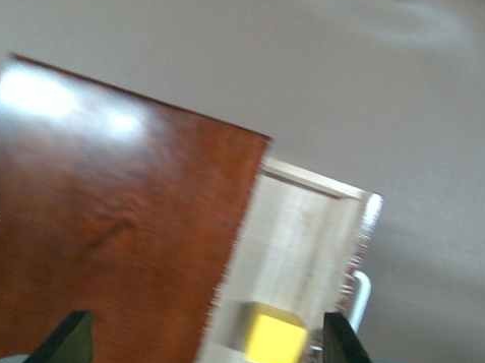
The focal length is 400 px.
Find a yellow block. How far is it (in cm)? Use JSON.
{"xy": [277, 334], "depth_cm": 40.0}
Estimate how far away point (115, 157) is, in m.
0.359
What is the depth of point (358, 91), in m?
0.570
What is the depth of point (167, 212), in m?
0.355
